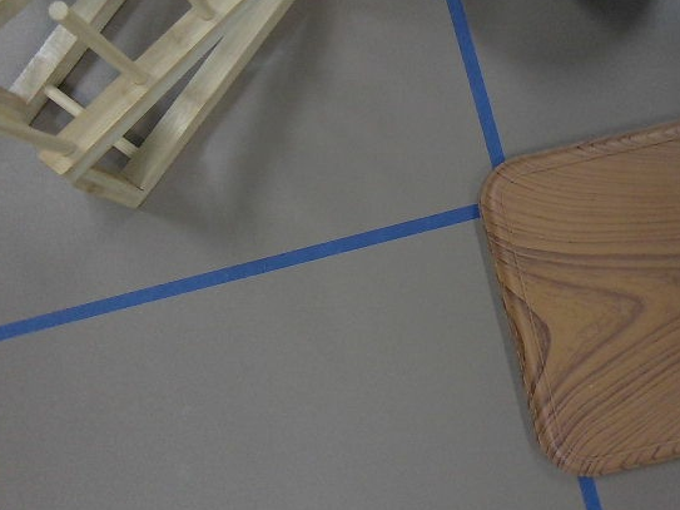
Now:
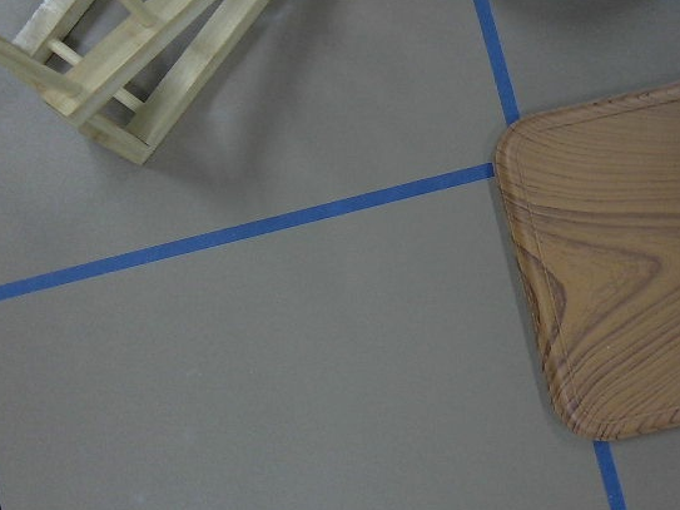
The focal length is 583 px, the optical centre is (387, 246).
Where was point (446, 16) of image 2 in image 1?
[432, 61]
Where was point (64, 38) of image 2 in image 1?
[60, 84]
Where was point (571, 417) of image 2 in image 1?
[556, 454]
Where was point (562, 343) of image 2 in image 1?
[547, 382]
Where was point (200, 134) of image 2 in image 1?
[194, 178]
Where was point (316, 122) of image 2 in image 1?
[306, 165]
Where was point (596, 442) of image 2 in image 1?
[581, 478]
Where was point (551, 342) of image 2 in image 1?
[536, 381]
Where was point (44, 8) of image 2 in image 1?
[40, 56]
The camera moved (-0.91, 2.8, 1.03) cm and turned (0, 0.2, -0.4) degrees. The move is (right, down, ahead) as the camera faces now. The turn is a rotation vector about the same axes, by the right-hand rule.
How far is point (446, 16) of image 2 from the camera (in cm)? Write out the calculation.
Same point in image 1: (432, 61)
Lens distortion: small
With the camera's turn undone = (432, 61) rotated by (0, -0.2, 0.4) degrees = (431, 61)
Parallax in y = 61 - 16 = 45 px
Pixels from centre = 61 - 246 = -185 px
Depth = (focal length * move down - pixels from centre * move ahead) / parallax = (583 * 2.8 - (-185) * 1.03) / 45 = (1632.4 - (-190.55)) / 45 = 1822.95 / 45 = 40.5 cm
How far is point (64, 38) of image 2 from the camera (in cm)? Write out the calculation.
Same point in image 1: (60, 84)
Lens distortion: small
With the camera's turn undone = (60, 84) rotated by (0, -0.2, 0.4) degrees = (58, 81)
Parallax in y = 81 - 38 = 43 px
Pixels from centre = 81 - 246 = -165 px
Depth = (focal length * move down - pixels from centre * move ahead) / parallax = (583 * 2.8 - (-165) * 1.03) / 43 = (1632.4 - (-169.95)) / 43 = 1802.35 / 43 = 41.9 cm
